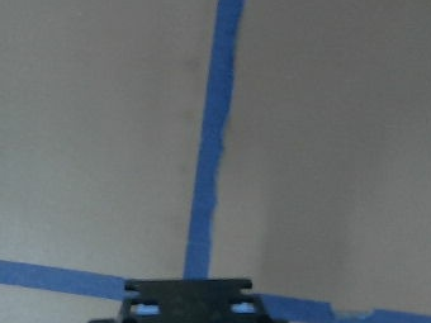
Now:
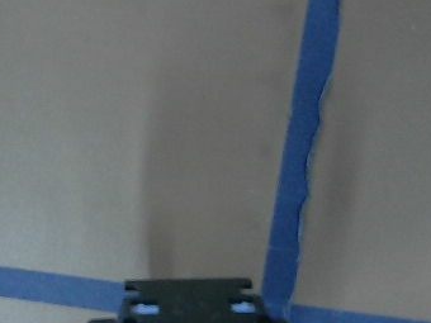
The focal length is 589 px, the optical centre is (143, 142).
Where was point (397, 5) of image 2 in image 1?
[276, 61]
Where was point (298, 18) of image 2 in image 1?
[204, 70]
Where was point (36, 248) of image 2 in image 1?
[11, 244]
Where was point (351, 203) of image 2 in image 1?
[248, 208]
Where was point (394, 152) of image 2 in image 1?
[279, 170]
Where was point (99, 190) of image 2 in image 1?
[59, 199]
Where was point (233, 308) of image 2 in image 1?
on the gripper
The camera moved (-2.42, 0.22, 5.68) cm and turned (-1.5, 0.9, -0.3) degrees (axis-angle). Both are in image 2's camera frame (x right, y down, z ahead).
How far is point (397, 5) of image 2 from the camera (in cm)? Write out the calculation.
Match in image 1: (276, 61)
Lens distortion: small
Without the rotation = (276, 61) rotated by (1.5, -0.9, 0.3) degrees = (267, 46)
Shift in x = 267 - 397 = -130 px
Pixels from centre = 267 - 143 = 124 px
Depth = (focal length × move right - pixels from centre × move ahead) / shift = (589 × (-2.42) - 124 × 5.68) / (-130) = (-1425.38 - 704.32) / (-130) = -2129.7 / (-130) = 16.4 cm
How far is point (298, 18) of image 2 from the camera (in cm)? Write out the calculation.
Match in image 1: (204, 70)
Lens distortion: small
Without the rotation = (204, 70) rotated by (1.5, -0.9, 0.3) degrees = (195, 55)
Shift in x = 195 - 298 = -103 px
Pixels from centre = 195 - 143 = 52 px
Depth = (focal length × move right - pixels from centre × move ahead) / shift = (589 × (-2.42) - 52 × 5.68) / (-103) = (-1425.38 - 295.36) / (-103) = -1720.74 / (-103) = 16.7 cm
